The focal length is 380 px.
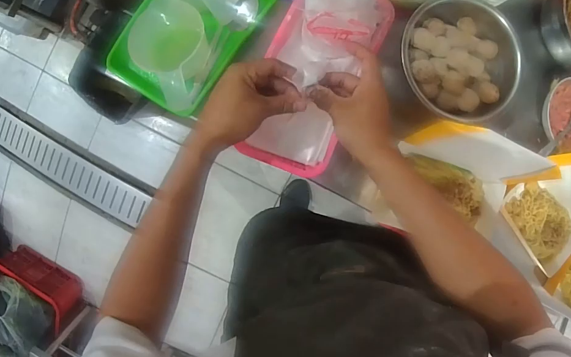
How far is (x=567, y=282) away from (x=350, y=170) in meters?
0.519

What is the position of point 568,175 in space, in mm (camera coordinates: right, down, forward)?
(483, -20, 517)

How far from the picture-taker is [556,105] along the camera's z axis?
0.517 meters

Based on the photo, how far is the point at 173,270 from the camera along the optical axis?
0.407m

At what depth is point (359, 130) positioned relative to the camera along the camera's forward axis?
0.412 metres

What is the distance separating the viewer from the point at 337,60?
1.648 ft

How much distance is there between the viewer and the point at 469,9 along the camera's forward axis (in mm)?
516

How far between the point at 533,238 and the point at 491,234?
8.6 centimetres

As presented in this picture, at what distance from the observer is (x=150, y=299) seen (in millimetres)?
390

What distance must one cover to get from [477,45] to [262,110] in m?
0.360

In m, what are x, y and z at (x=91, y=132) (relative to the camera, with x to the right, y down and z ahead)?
(-0.874, -0.223, 1.514)

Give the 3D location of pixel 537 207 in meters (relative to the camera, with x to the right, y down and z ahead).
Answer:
(0.450, 0.043, 0.567)

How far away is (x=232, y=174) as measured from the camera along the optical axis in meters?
1.488

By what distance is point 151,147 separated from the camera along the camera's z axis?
141.7 centimetres

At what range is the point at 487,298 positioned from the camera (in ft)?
1.044
